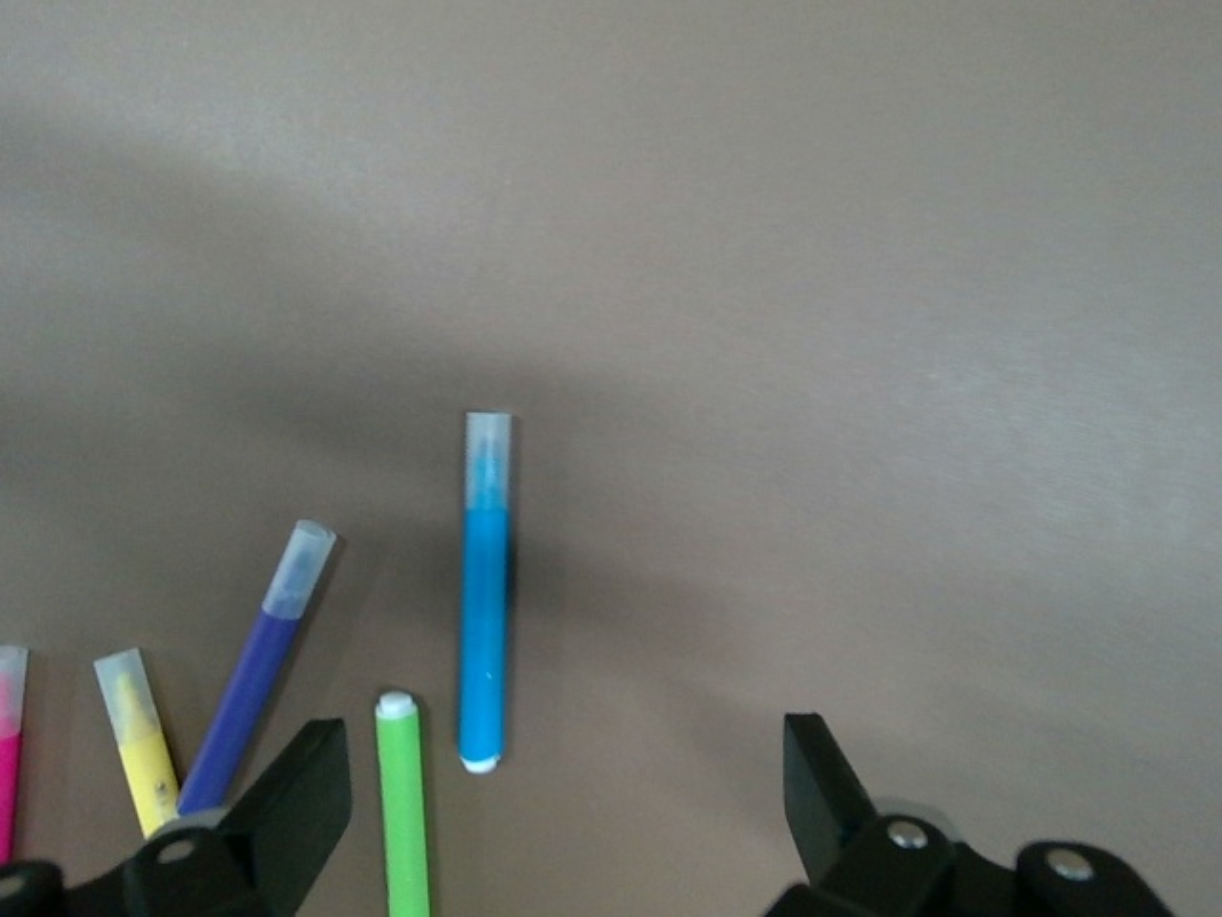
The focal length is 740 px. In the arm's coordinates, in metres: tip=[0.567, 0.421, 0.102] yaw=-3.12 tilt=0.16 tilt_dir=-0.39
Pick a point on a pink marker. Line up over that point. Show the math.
Pink marker: at (14, 658)
Spot straight below the gripper: (627, 610)
Error right in the image ≈ -0.252 m
Error up in the image ≈ -0.023 m
Image right, in the arm's axes = (cos(yaw), sin(yaw)) = (cos(-3.12), sin(-3.12)) = (-1.000, -0.022)
Image up, in the arm's axes = (-sin(yaw), cos(yaw)) = (0.022, -1.000)
Move = error right × image right + error up × image up = -0.252 × (-1.000, -0.022) + (-0.023) × (0.022, -1.000) = (0.251, 0.029) m
Target = tip + move = (0.567, 0.421) + (0.251, 0.029) = (0.818, 0.450) m
Distance to move = √(0.251² + 0.029²) = 0.253 m
Lined up before the move (within 0.02 m)? 0.253 ≥ 0.02, so no
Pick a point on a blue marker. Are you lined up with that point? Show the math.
Blue marker: at (485, 520)
Spot straight below the gripper: (627, 610)
Error right in the image ≈ -0.048 m
Error up in the image ≈ 0.035 m
Image right, in the arm's axes = (cos(yaw), sin(yaw)) = (cos(-3.12), sin(-3.12)) = (-1.000, -0.022)
Image up, in the arm's axes = (-sin(yaw), cos(yaw)) = (0.022, -1.000)
Move = error right × image right + error up × image up = -0.048 × (-1.000, -0.022) + 0.035 × (0.022, -1.000) = (0.049, -0.034) m
Target = tip + move = (0.567, 0.421) + (0.049, -0.034) = (0.616, 0.387) m
Distance to move = √(0.049² + (-0.034)²) = 0.060 m
Lined up (within 0.02 m)? 0.060 ≥ 0.02, so no
